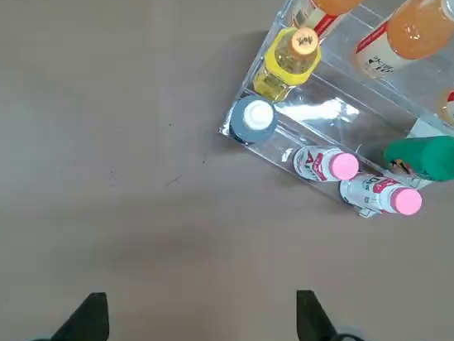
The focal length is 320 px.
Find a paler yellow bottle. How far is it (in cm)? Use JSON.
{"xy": [292, 57], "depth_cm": 35.1}
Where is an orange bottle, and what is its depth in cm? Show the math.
Position in the image: (422, 26)
Endpoints: (403, 4), (440, 49)
Apparent size = sqrt((440 - 403)^2 + (49 - 4)^2) = 58 px
True size: about 5.9 cm
Depth = focal length * true size / apparent size = 320 * 5.9 / 58 = 32.6 cm
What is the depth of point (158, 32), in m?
0.629
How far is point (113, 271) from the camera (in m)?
0.673
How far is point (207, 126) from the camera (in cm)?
64.7
